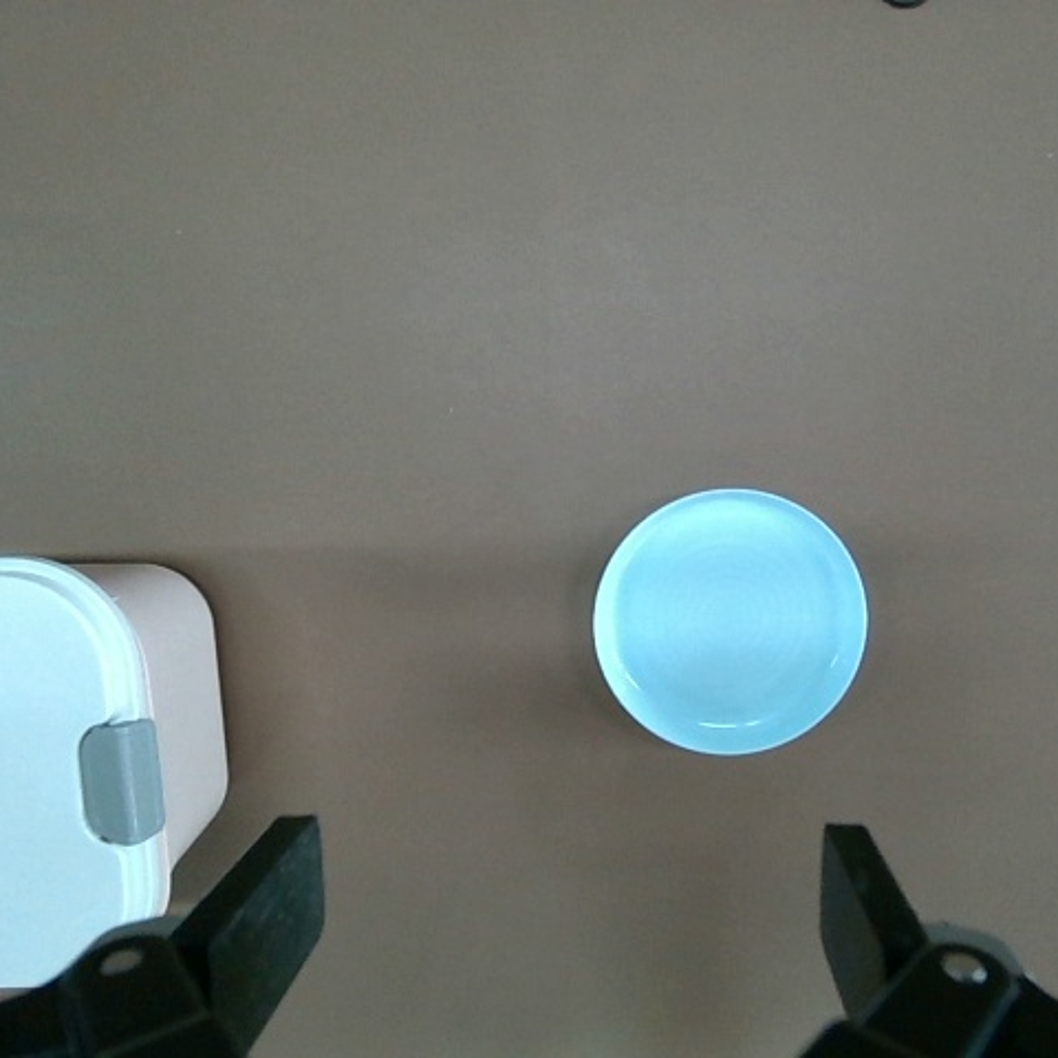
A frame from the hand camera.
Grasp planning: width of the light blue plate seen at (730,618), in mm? Best guess: 182 millimetres.
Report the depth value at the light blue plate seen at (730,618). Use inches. The camera is 23.0 inches from the light blue plate seen at (730,618).
